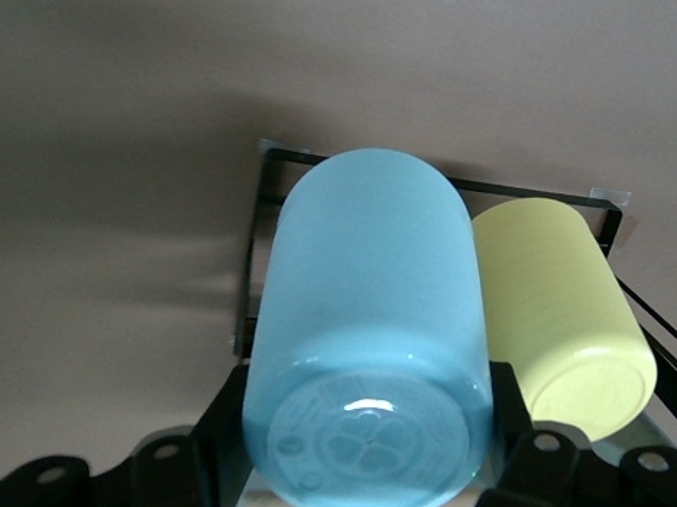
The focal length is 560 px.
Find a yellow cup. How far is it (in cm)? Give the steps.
Position in the image: (556, 314)
Edge pixels: (496, 205), (611, 433)
Span in the image = sqrt((611 - 496)^2 + (433 - 205)^2) = 255 px
Real span ≈ 10.4 cm
Distance from the camera = focal length * real span / span in the image = 560 * 10.4 / 255 = 22.8 cm
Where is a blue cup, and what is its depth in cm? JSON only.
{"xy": [369, 328], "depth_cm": 11.8}
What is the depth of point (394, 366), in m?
0.116
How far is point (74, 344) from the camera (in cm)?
32.5
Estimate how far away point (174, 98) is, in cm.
28.8
